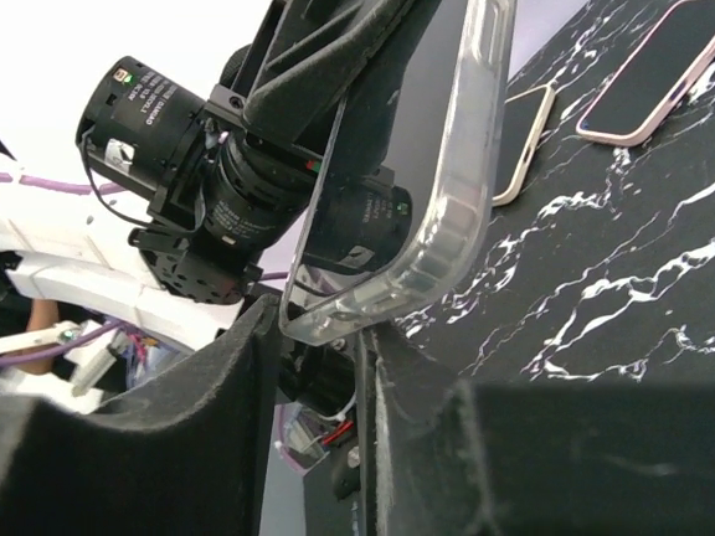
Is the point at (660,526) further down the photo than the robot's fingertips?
yes

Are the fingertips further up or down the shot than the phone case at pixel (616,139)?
down

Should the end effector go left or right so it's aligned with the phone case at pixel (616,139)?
right

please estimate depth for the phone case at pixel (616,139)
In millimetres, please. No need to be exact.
approximately 434 millimetres

